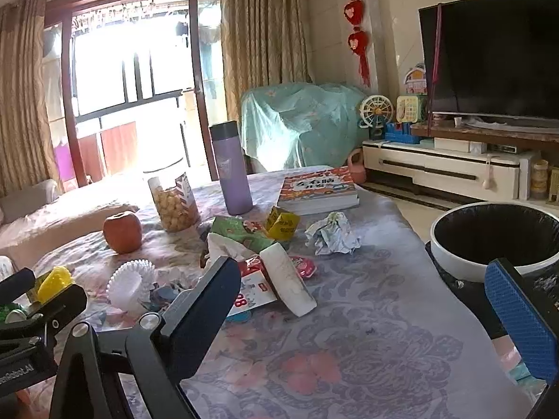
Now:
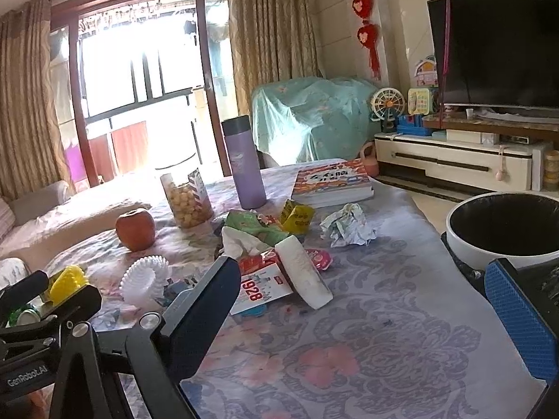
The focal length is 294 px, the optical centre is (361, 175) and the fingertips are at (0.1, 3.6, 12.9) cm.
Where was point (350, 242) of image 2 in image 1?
[334, 250]
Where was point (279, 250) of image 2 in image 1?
[263, 257]
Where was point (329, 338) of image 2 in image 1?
[312, 346]
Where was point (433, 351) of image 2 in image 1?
[415, 359]
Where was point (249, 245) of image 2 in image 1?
[234, 252]
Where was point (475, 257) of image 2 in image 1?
[458, 267]
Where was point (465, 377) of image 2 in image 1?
[447, 386]
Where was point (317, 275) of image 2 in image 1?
[301, 283]
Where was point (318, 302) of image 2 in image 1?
[301, 310]
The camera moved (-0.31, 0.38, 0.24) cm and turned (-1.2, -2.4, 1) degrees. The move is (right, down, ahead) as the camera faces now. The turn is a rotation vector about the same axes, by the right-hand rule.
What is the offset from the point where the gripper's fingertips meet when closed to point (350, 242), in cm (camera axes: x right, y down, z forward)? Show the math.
In image 1: (334, 250)
Lens distortion: small
Without the rotation = (334, 250) rotated by (1.2, 2.4, -1) degrees = (348, 244)
Shift in x = 348 − 350 = -2 px, too small to triangulate
Estimated depth ≈ 36.7 cm
Right of the camera = (x − centre x) × depth / focal length = (350 − 361) × 36.7 / 294 = -1.4 cm
Down from the camera = (y − centre y) × depth / focal length = (242 − 175) × 36.7 / 294 = 8.4 cm
From the fingertips = (right, down, depth) − fingertips = (-1.4, 8.4, 36.7) − (0.1, 3.6, 12.9) = (-1.5, 4.8, 23.8) cm
Between the fingers? no
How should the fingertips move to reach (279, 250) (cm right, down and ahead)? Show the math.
In image 1: (263, 257)
Lens distortion: small
Without the rotation = (263, 257) rotated by (1.2, 2.4, -1) degrees = (278, 251)
Shift in x = 278 − 279 = -1 px, too small to triangulate
Estimated depth ≈ 32.5 cm
Right of the camera ≈ -9.5 cm
Down from the camera ≈ 8.8 cm
From the fingertips = (right, down, depth) − fingertips = (-9.5, 8.8, 32.5) − (0.1, 3.6, 12.9) = (-9.6, 5.2, 19.6) cm
Between the fingers? no
